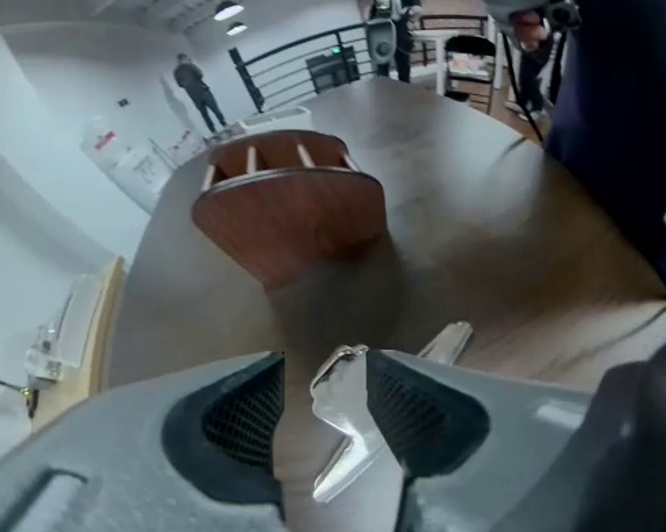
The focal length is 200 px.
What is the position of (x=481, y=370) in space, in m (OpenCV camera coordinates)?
(0.114, 0.082, 0.132)

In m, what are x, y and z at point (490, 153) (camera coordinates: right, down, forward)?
(0.230, -0.161, 0.232)

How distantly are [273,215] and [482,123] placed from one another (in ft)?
1.290

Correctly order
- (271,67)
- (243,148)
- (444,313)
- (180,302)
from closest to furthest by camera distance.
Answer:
1. (444,313)
2. (243,148)
3. (180,302)
4. (271,67)

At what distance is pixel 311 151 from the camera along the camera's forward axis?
211 millimetres

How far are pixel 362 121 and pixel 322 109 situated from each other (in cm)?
17.4

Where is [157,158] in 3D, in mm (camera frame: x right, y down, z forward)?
(-2088, -1257, 1805)

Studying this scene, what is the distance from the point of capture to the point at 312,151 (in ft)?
0.693

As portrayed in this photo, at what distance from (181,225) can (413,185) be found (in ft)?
1.392

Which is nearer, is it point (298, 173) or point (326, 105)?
point (298, 173)

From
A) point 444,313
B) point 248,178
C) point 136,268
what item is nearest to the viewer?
point 248,178

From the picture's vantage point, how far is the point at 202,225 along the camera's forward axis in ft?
0.477

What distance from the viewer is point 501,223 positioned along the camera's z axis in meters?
0.181

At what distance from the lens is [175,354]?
21.1 centimetres

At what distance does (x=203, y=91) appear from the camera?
246.0 centimetres

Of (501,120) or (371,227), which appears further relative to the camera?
(501,120)

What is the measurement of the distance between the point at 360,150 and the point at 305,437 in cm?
37.4

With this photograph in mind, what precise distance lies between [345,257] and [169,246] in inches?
13.64

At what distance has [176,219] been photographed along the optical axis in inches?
14.85

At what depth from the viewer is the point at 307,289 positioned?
20.9cm

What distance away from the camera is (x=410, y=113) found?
0.336 metres

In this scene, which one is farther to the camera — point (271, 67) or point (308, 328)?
point (271, 67)

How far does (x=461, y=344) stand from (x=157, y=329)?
0.367 m
